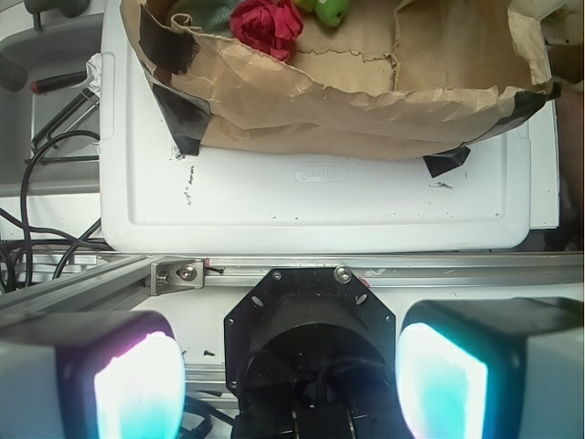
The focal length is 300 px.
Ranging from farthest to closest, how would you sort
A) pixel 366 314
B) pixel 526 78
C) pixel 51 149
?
pixel 51 149
pixel 366 314
pixel 526 78

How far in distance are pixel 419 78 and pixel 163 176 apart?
0.858 ft

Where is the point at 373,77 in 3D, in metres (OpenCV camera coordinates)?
(0.091, -0.139, 0.283)

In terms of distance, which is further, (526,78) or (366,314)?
(366,314)

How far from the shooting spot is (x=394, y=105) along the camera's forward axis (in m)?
0.151

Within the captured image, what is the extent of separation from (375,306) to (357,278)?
0.098ft

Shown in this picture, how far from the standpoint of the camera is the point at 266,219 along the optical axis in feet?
0.938

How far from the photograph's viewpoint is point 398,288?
0.930 ft

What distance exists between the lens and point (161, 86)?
175 mm

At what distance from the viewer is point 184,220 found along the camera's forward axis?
28.8cm

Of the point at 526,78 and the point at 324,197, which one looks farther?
the point at 324,197

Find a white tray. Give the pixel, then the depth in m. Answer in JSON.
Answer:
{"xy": [320, 198], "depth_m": 0.284}

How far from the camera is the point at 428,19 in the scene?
0.885 ft

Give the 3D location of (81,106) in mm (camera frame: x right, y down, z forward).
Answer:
(-227, -135, 334)

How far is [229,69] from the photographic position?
0.480 feet

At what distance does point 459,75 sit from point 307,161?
0.164 meters

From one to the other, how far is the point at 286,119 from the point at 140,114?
0.598 feet

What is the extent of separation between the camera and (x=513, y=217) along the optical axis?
10.82 inches
